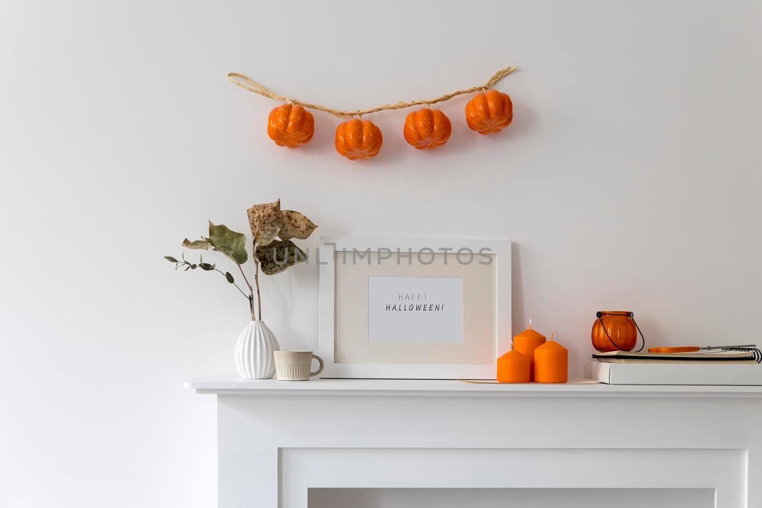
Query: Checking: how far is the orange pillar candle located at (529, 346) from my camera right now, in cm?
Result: 178.8 cm
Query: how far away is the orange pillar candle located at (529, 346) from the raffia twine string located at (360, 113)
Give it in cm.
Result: 60.7 cm
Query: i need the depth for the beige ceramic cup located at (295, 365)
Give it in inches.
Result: 67.3 in
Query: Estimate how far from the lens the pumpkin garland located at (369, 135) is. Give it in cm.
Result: 182.0 cm
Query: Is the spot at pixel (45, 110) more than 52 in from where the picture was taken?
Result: yes
